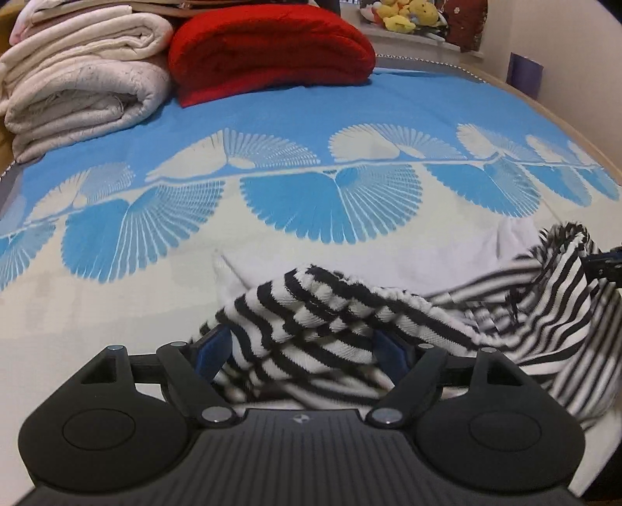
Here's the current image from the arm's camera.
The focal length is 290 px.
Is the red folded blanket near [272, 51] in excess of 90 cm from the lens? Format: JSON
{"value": false}

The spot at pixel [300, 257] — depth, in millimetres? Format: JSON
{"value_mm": 307}

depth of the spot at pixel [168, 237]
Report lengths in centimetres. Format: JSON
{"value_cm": 32.6}

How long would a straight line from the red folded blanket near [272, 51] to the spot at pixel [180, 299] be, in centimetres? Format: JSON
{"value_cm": 64.8}

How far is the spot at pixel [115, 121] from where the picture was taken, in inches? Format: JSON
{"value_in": 22.1}

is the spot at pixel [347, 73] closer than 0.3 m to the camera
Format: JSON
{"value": false}

